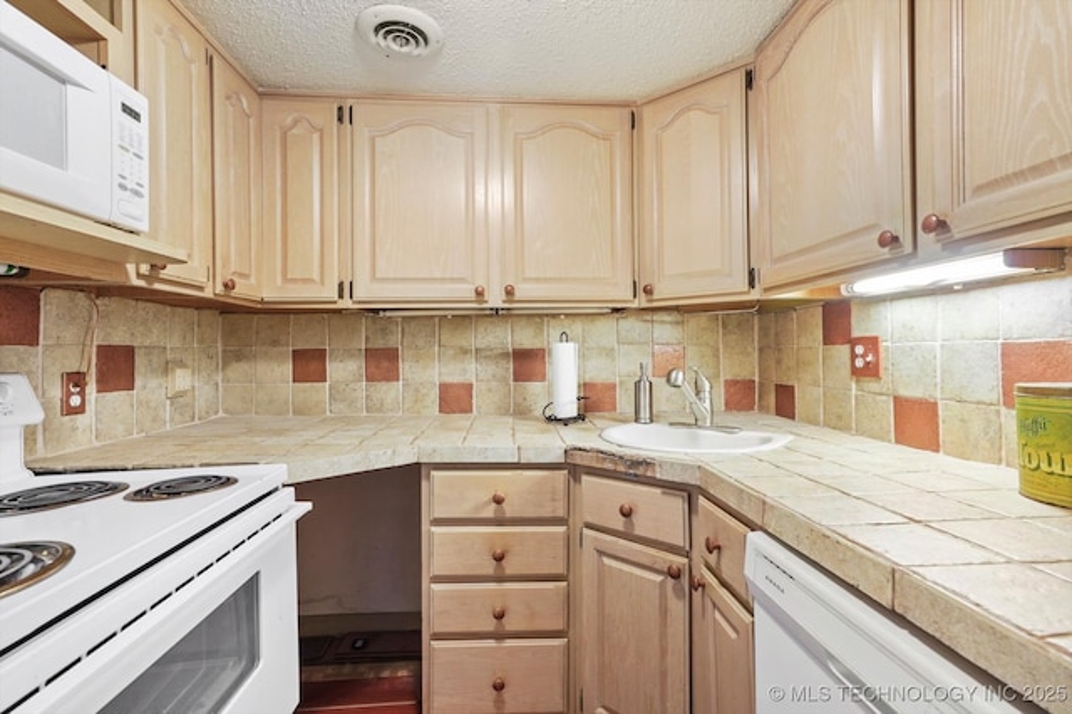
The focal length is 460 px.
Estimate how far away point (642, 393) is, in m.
1.651
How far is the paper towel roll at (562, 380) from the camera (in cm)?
162.0
